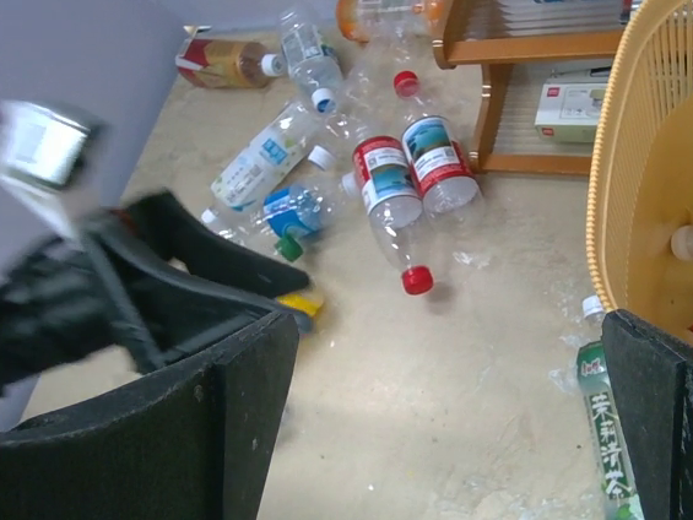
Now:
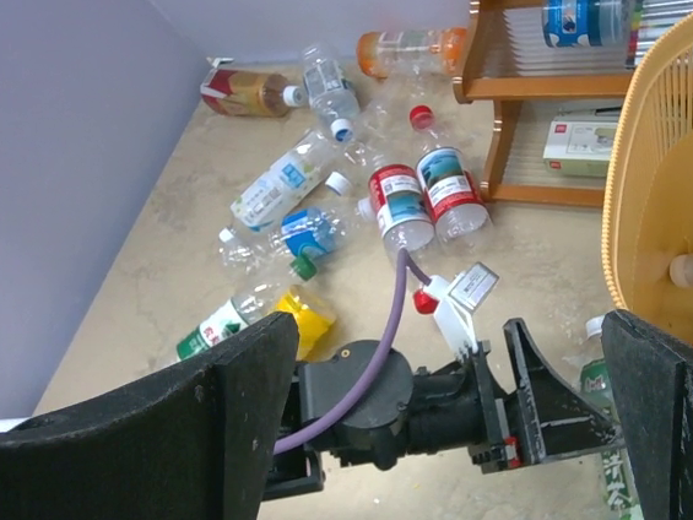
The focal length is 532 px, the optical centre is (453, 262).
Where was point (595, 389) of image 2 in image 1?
[592, 373]
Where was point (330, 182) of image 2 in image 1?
[313, 157]
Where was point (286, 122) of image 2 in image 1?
[267, 93]
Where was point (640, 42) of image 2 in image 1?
out of view
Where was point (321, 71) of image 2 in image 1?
[300, 37]
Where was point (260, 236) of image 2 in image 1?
[242, 216]
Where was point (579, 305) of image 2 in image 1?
[576, 282]
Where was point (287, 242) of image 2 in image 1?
[270, 222]
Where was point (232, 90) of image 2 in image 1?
[208, 61]
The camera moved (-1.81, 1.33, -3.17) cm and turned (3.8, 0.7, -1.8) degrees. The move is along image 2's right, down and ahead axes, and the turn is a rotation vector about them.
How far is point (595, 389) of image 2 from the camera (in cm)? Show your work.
Same point in image 1: (592, 373)
Lens distortion: small
Without the rotation = (592, 373) rotated by (-3.8, -0.7, 1.8) degrees = (583, 414)
Shift in y = 414 - 389 = 25 px
Pixels from centre = 414 - 262 = 152 px
Depth = (focal length * move down - pixels from centre * move ahead) / shift = (532 * 1.33 - 152 * (-3.17)) / 25 = (707.56 - (-481.84)) / 25 = 1189.4 / 25 = 47.6 cm
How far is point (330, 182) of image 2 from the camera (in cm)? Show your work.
Same point in image 1: (313, 157)
Lens distortion: small
Without the rotation = (313, 157) rotated by (-3.8, -0.7, 1.8) degrees = (310, 189)
Shift in x = 310 - 330 = -20 px
Pixels from centre = 310 - 453 = -143 px
Depth = (focal length * move right - pixels from centre * move ahead) / shift = (532 * (-1.81) - (-143) * (-3.17)) / (-20) = (-962.92 - 453.31) / (-20) = -1416.23 / (-20) = 70.8 cm
